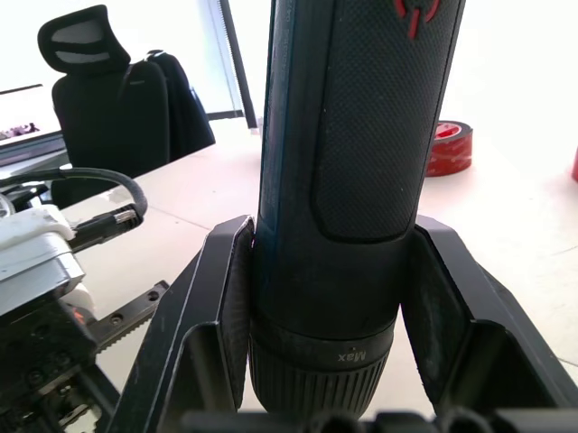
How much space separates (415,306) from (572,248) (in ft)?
1.054

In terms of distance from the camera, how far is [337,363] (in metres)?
0.080

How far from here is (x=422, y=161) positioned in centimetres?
7.0

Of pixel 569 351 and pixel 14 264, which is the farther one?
pixel 569 351

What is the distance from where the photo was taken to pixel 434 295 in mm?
68

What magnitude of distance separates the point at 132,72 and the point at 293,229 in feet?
3.573

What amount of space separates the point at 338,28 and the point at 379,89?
0.48 inches

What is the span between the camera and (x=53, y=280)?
11.5 cm

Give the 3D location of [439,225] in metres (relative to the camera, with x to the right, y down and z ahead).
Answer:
(0.034, 0.003, 0.080)

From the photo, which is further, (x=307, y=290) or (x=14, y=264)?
(x=14, y=264)

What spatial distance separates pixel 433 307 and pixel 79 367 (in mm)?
143

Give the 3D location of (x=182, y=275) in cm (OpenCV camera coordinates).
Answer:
(-2.1, 1.2, 6.8)

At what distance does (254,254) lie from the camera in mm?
86

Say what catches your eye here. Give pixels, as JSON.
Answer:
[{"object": "black office chair", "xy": [100, 85]}]

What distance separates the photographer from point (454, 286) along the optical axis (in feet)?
0.204

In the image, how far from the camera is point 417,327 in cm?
7.6

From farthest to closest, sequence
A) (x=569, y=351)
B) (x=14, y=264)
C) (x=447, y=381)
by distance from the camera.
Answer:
(x=569, y=351)
(x=14, y=264)
(x=447, y=381)

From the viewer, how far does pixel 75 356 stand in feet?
0.455
